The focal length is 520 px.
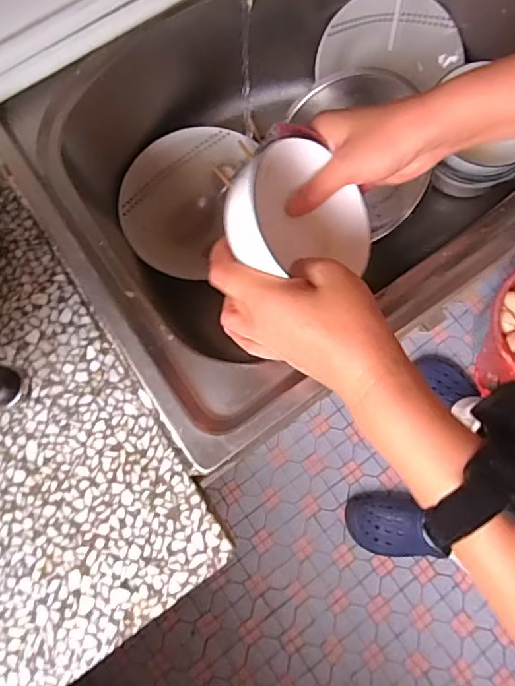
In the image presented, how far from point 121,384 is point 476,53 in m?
0.579

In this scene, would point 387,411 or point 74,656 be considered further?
point 74,656

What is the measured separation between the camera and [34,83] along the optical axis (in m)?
0.468

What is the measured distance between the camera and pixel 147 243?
0.603 metres

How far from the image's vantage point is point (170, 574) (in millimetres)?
416

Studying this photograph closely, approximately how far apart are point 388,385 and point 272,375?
149 mm

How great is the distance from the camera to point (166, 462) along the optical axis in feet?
1.404

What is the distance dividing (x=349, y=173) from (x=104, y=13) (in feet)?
0.981

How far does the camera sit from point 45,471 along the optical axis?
0.427 m

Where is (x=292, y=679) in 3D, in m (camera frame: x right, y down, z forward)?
(0.068, 0.644, 1.131)

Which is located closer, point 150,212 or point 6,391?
point 6,391

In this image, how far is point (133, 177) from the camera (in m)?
0.610

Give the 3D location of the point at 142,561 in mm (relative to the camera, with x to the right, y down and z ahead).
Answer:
(-85, 157, 417)

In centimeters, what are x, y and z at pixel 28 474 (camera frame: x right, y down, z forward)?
(-17.7, 9.8, 42.6)

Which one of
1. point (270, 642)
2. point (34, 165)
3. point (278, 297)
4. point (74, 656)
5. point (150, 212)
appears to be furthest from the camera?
point (270, 642)

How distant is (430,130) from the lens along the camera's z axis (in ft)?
1.148

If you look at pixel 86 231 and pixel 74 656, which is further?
pixel 86 231

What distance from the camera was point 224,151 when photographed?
630 millimetres

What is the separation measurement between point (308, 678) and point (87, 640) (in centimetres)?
87.4

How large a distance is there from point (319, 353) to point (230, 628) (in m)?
0.981

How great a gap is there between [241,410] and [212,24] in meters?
0.414

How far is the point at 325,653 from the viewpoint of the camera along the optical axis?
3.723 ft

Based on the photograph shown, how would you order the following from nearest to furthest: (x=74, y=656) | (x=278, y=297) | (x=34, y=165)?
1. (x=278, y=297)
2. (x=74, y=656)
3. (x=34, y=165)
